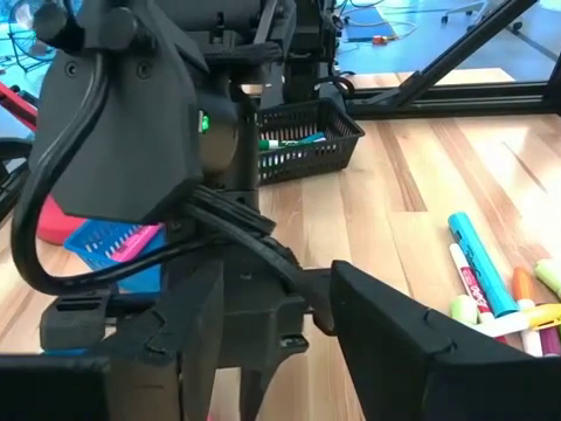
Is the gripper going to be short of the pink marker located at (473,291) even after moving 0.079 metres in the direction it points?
Yes

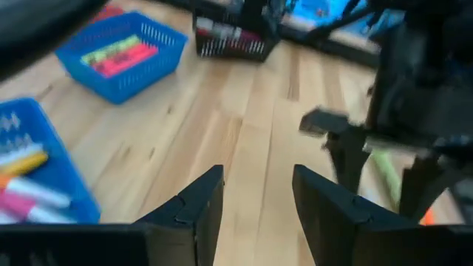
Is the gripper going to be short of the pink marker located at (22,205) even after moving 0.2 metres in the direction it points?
No

